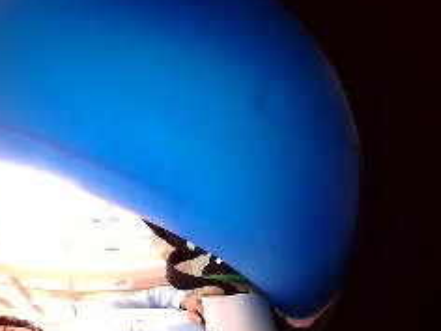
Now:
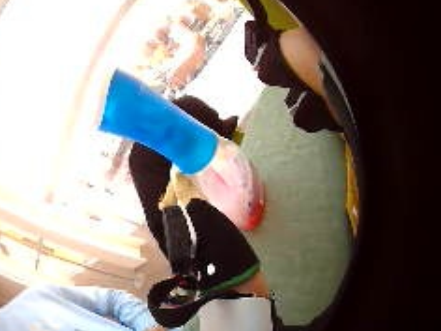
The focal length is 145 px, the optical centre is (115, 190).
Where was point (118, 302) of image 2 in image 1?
[156, 293]
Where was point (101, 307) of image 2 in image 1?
[145, 303]
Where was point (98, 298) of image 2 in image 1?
[140, 297]
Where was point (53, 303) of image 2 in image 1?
[107, 313]
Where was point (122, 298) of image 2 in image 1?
[155, 292]
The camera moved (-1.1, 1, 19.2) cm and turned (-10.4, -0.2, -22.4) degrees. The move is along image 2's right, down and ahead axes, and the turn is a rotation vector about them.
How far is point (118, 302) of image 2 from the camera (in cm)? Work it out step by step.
Match in image 1: (156, 293)
Lens distortion: too large to triangulate
Depth by eye ≈ 40.0 cm
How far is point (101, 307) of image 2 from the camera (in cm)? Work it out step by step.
Match in image 1: (145, 303)
Lens distortion: too large to triangulate
Depth by eye ≈ 39.4 cm
